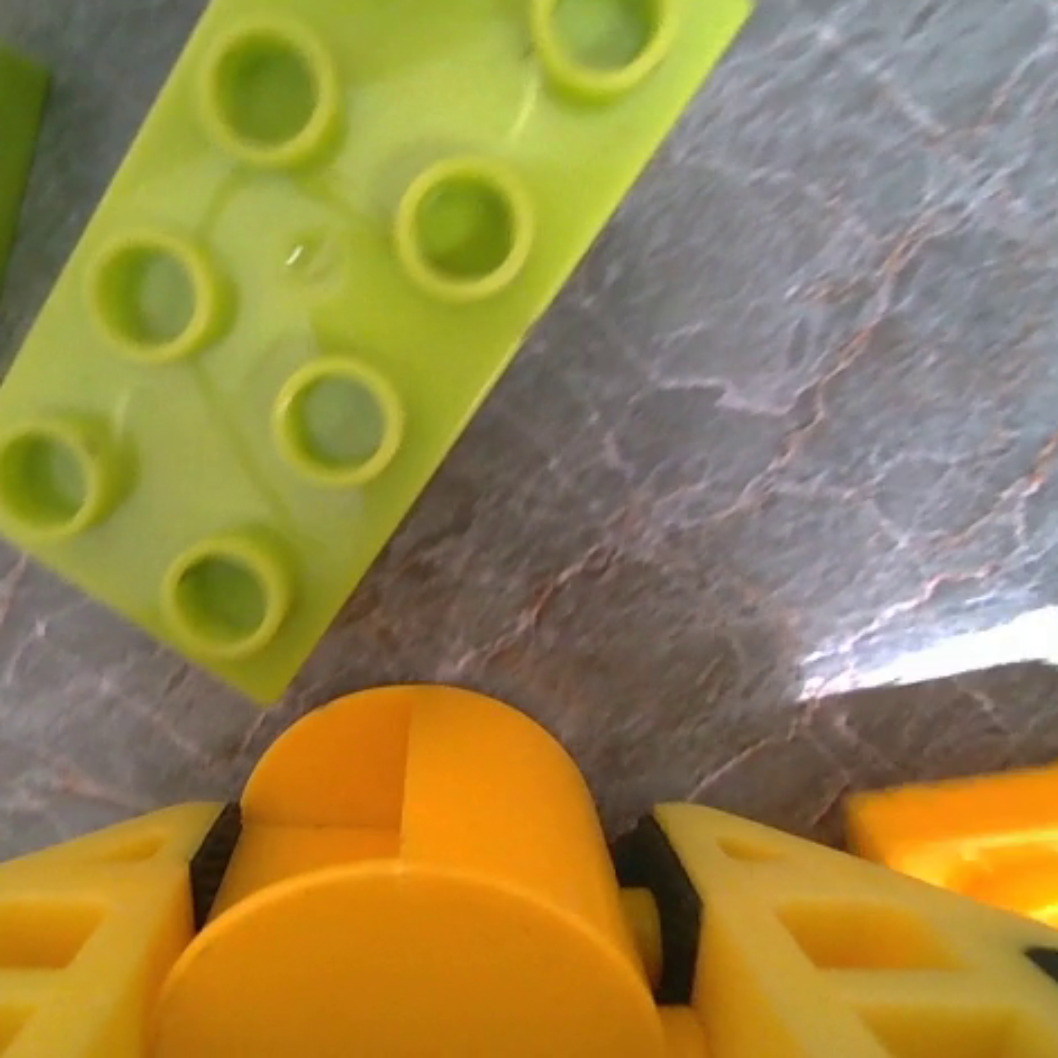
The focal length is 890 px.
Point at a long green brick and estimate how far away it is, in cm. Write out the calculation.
Position in the image: (374, 171)
Opposite edges: (152, 113), (510, 356)
Size in the image = sqrt((510 - 152)^2 + (356 - 113)^2) = 433 px
True size ≈ 3.1 cm
Depth = focal length * true size / size in the image = 890 * 3.1 / 433 = 6.4 cm
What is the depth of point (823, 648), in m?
0.088
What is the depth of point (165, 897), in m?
0.071
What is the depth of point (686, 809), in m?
0.087
